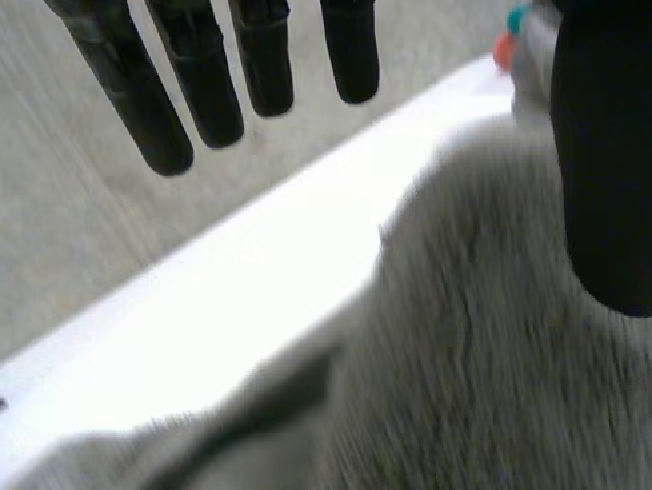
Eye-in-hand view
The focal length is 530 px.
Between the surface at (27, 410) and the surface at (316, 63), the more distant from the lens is the surface at (316, 63).
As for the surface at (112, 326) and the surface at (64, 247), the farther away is the surface at (64, 247).
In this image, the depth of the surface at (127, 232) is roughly 662mm.
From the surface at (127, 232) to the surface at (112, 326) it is 175mm.
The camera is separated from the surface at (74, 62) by 616mm.
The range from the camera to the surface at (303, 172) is 737mm.
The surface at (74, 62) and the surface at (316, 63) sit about 322mm from each other.
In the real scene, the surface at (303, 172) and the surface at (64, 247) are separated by 314mm, point to point.
